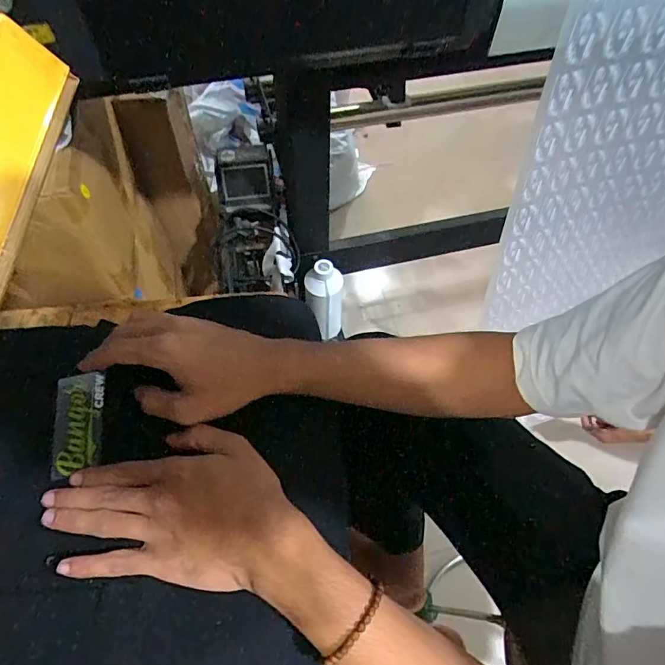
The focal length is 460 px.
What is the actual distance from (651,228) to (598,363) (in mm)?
773

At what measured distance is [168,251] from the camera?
44.67 inches

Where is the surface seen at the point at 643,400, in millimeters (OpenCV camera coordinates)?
(236, 52, 351)

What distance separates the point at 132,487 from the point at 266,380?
12.6 cm

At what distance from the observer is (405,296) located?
1.345 m

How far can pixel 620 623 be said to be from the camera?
375mm

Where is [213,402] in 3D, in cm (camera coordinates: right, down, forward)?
(-9.3, 5.4, 35.8)

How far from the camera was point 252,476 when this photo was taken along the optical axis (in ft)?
1.092

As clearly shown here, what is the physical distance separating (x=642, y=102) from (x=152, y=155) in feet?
2.884

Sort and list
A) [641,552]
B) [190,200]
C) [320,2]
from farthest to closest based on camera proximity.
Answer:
[190,200]
[320,2]
[641,552]

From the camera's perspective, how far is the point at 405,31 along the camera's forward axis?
19.33 inches

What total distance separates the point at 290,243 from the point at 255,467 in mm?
692

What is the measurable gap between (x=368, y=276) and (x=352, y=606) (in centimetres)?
105.9

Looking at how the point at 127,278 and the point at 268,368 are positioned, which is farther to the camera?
the point at 127,278

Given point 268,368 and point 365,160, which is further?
point 365,160

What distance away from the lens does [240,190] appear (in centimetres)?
101.4

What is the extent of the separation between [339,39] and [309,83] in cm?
35.4

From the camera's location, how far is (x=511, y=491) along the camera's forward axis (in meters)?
0.566

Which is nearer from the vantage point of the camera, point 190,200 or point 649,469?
point 649,469

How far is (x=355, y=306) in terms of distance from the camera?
1340 mm

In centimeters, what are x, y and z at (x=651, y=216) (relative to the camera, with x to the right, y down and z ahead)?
(62.1, -22.6, 90.0)

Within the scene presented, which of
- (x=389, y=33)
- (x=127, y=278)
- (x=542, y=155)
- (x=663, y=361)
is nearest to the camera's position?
(x=663, y=361)

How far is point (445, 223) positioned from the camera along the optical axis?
1.067 m
